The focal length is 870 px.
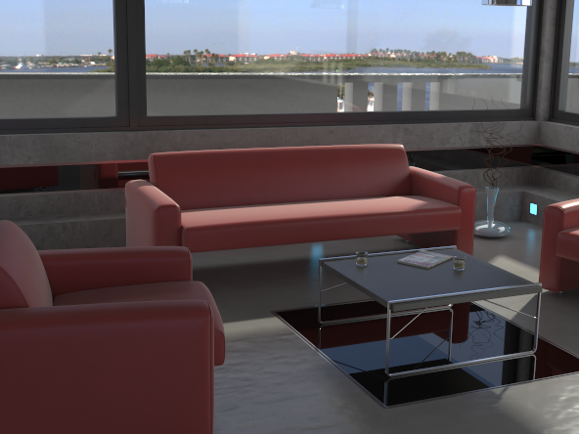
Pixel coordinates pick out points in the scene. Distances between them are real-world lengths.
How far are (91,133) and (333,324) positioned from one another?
2.89 m

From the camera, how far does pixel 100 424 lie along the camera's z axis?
3.78 m

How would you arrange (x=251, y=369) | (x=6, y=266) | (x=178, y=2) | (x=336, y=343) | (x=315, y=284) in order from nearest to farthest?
(x=6, y=266), (x=251, y=369), (x=336, y=343), (x=315, y=284), (x=178, y=2)

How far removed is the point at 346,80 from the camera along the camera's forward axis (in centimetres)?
819

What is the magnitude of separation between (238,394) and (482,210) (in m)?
4.65

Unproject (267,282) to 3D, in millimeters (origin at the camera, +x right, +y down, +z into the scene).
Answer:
(-161, 490, 6475)

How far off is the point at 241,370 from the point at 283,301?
1.26 metres

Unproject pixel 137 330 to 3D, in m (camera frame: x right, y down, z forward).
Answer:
(-0.64, 0.48, 3.73)

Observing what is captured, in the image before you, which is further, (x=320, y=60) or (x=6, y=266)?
(x=320, y=60)

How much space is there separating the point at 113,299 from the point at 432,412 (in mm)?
1697

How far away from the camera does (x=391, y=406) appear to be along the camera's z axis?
14.4 feet

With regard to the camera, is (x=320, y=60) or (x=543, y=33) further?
(x=543, y=33)

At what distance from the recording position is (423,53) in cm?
843

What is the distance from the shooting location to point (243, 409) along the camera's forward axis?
4355 millimetres

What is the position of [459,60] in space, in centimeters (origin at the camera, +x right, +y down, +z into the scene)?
(170, -158, 860)

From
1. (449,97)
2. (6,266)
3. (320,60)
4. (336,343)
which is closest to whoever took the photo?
(6,266)

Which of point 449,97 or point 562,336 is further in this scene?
point 449,97

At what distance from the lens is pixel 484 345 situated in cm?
524

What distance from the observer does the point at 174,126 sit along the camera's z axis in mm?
7594

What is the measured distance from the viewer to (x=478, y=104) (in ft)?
28.8

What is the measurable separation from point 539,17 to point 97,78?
4508 mm

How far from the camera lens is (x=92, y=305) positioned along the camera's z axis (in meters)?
3.79

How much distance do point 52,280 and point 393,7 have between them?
15.9ft
